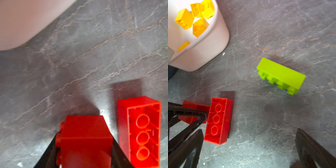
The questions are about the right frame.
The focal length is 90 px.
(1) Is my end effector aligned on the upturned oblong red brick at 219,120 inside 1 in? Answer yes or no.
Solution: No
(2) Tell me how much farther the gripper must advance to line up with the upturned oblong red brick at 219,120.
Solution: Roughly 4.8 cm
